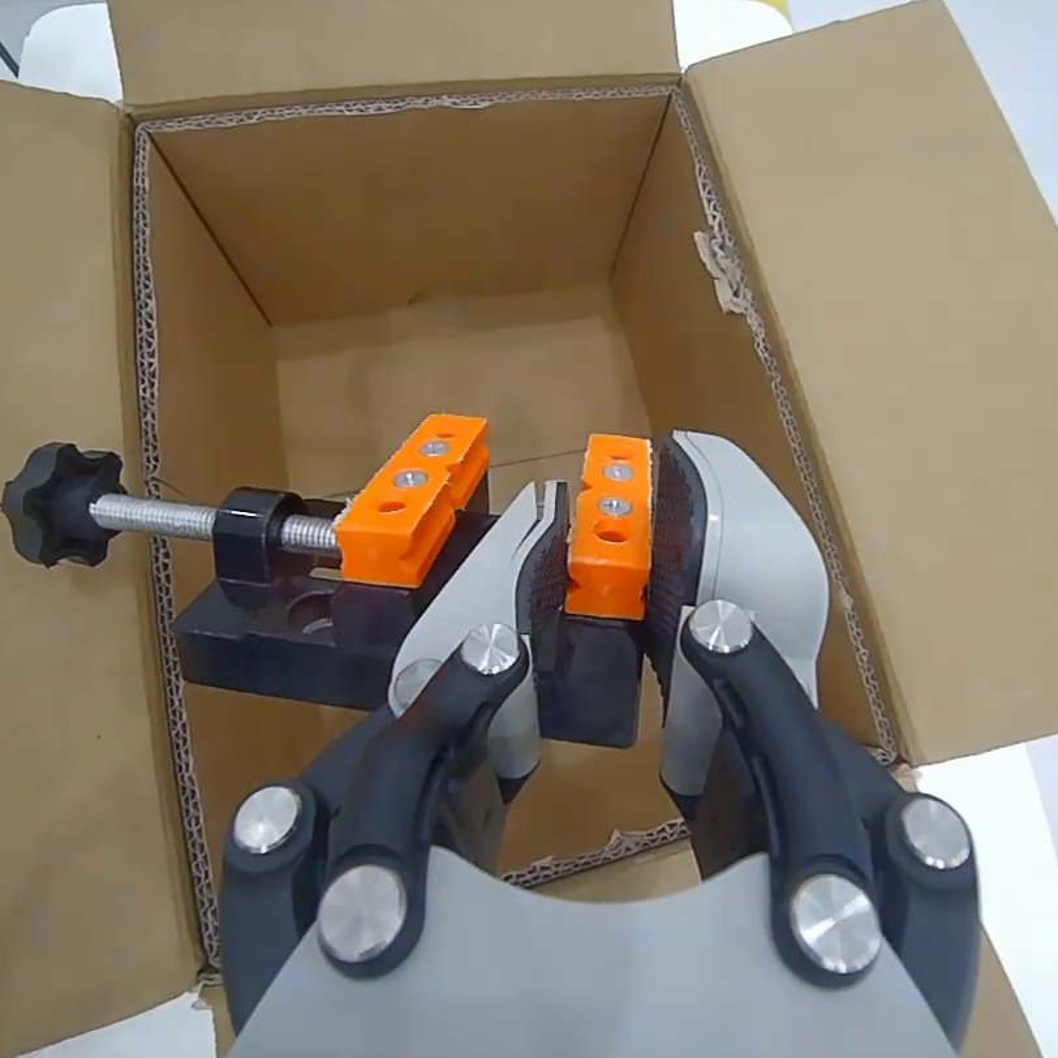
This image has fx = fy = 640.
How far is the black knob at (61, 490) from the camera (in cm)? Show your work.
Physical size ≈ 3.2 cm
Opposite edges: (50, 565), (68, 443)
Size in the image = √((68 − 50)² + (565 − 443)²) = 123 px
Depth = focal length × physical size / size in the image = 640 × 3.2 / 123 = 16.7 cm
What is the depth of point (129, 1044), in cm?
29.6
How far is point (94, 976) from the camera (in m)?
0.165
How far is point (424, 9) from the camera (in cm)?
25.2
